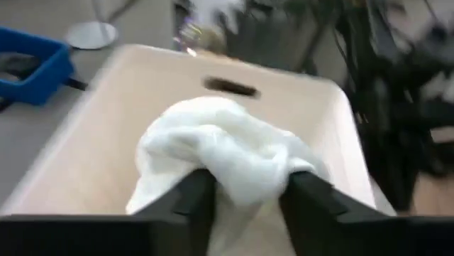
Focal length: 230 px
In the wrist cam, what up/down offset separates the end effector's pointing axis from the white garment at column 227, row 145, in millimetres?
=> 19 up
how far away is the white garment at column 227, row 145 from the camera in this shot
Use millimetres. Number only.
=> 90
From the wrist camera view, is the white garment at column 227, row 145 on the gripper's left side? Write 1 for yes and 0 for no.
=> 1
